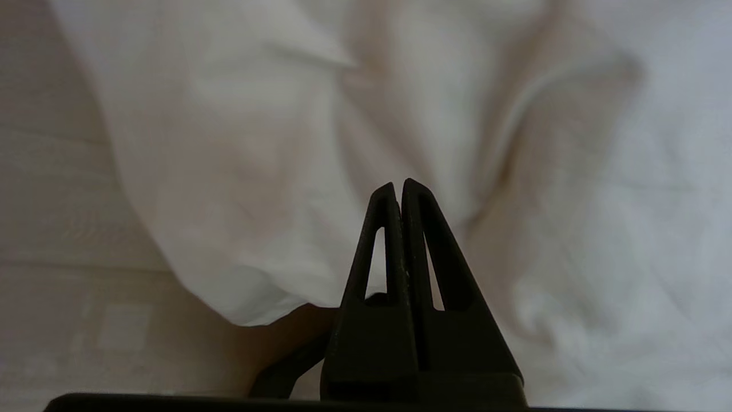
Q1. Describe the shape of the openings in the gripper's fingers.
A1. narrow and roughly triangular

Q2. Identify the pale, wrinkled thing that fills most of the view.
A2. It is a piece of white fabric, like a sheet or cover.

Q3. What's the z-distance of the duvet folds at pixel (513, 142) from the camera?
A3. 12.6 cm.

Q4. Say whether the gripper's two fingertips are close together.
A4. yes, they are

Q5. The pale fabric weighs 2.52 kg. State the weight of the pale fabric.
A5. 2.52 kg

